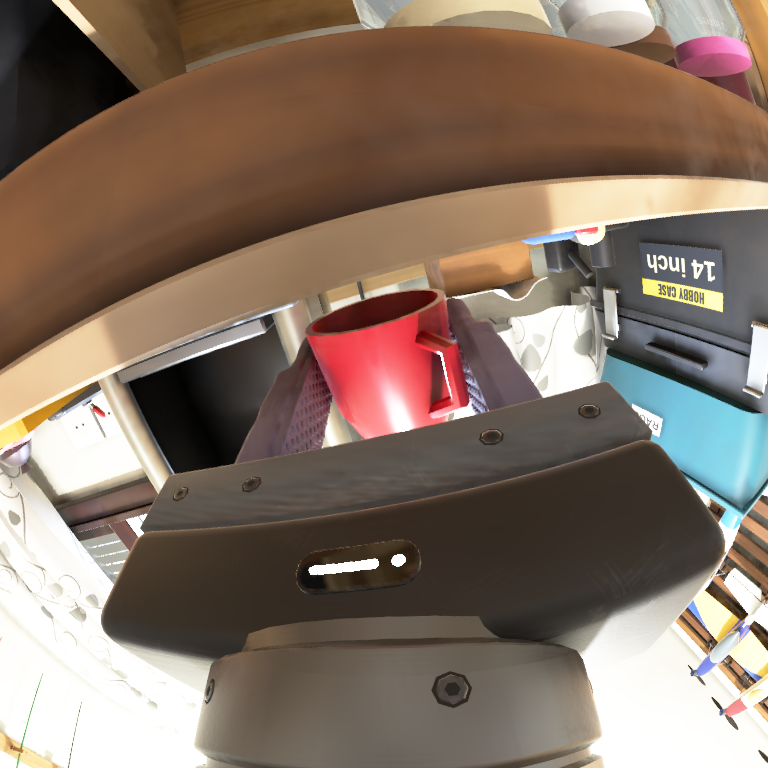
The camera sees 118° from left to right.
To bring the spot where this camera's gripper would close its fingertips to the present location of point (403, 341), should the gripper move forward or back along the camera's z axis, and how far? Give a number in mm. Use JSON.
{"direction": "back", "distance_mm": 51}

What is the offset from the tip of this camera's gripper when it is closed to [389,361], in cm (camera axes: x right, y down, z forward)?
(0.1, 1.5, -4.9)

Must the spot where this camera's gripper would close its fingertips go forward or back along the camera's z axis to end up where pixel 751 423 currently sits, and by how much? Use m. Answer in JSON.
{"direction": "forward", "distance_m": 0.089}

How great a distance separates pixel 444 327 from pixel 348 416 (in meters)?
0.055

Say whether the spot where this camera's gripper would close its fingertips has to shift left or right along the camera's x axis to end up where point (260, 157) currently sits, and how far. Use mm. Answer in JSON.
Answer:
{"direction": "left", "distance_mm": 38}

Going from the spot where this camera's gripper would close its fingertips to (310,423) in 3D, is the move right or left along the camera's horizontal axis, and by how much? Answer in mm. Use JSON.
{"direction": "left", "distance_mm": 28}

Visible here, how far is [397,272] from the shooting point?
0.566m

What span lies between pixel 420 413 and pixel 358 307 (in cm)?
6.7

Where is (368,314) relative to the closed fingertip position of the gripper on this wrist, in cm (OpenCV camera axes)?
(-0.9, -1.2, 0.1)

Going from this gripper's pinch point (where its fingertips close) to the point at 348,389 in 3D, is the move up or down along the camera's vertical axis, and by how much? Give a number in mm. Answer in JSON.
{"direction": "down", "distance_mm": 25}

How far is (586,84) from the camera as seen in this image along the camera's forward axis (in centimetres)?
10.3

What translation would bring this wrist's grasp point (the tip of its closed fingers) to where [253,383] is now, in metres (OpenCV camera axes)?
(-0.116, 0.023, 0.130)

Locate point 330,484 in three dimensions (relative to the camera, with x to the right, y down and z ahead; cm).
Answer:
(-1.0, 1.9, 6.9)

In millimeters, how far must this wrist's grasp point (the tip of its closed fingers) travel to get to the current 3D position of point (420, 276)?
424

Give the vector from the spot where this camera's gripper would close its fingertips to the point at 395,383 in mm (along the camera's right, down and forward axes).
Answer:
(3, 23, -45)

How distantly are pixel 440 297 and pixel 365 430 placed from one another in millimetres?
64

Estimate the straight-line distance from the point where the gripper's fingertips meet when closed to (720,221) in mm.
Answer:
396

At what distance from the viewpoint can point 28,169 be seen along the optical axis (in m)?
0.070

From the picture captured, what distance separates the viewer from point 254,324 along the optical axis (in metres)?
0.200

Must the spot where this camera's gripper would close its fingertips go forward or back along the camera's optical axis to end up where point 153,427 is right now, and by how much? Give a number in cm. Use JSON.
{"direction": "forward", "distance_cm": 6.6}
